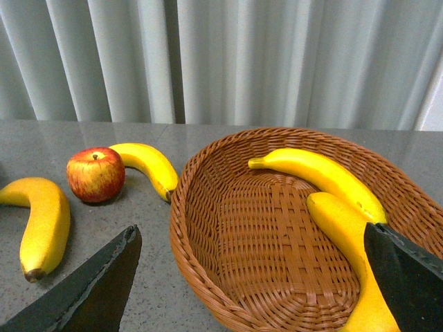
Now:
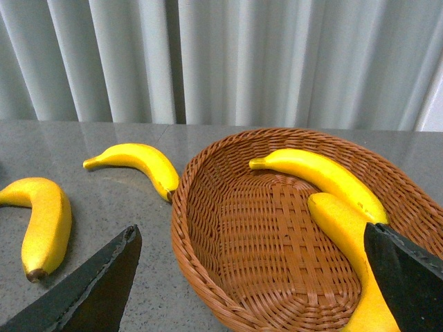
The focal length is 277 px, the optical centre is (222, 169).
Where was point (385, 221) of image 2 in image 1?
[384, 221]
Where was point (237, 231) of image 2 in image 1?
[236, 230]
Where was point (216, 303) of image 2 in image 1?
[214, 303]
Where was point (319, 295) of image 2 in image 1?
[318, 295]
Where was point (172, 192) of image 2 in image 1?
[171, 192]
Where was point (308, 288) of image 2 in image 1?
[307, 288]
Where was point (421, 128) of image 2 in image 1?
[420, 128]
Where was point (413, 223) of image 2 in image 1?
[412, 222]
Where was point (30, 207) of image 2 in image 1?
[28, 207]
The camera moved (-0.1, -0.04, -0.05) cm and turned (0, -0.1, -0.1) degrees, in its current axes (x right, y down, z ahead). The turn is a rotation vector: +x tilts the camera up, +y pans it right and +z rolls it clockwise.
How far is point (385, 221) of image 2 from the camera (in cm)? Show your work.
Same point in image 1: (384, 221)
Lens distortion: small
Without the rotation = (384, 221) rotated by (0, 0.1, 0.1) degrees = (385, 221)
Shift in x = 385 - 385 = 0 px, too small to triangulate
Estimated depth: about 28.9 cm
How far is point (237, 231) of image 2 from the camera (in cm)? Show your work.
Same point in image 1: (236, 230)
Lens distortion: small
Without the rotation = (236, 230) rotated by (0, 0.1, 0.1) degrees = (236, 230)
Shift in x = 236 - 237 = -1 px, too small to triangulate
Estimated depth: about 31.4 cm
